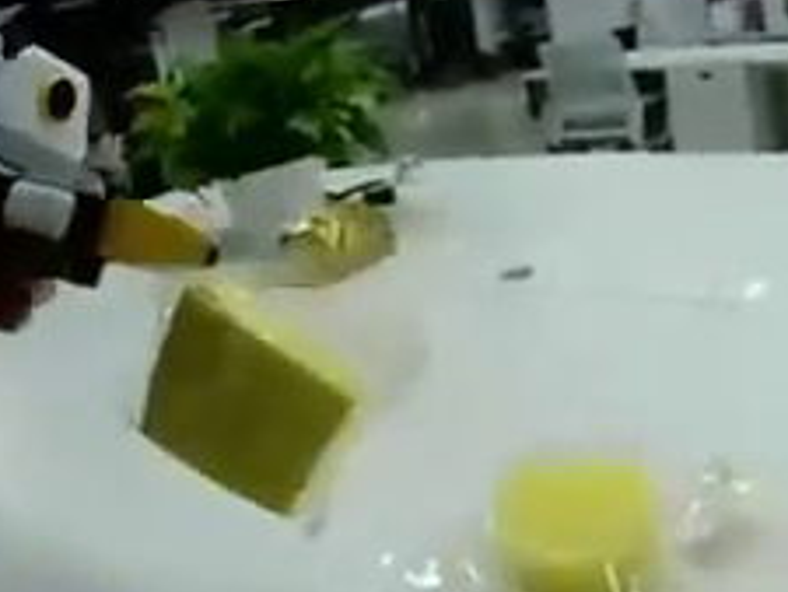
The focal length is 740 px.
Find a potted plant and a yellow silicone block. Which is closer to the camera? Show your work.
Potted plant: pixel (250, 124), depth ≈ 92.0 cm
Yellow silicone block: pixel (250, 397), depth ≈ 28.2 cm
Depths: 28.2 < 92.0
Answer: yellow silicone block
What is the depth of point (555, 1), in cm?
541.5
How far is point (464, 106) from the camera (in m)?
5.328
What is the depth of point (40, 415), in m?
0.691
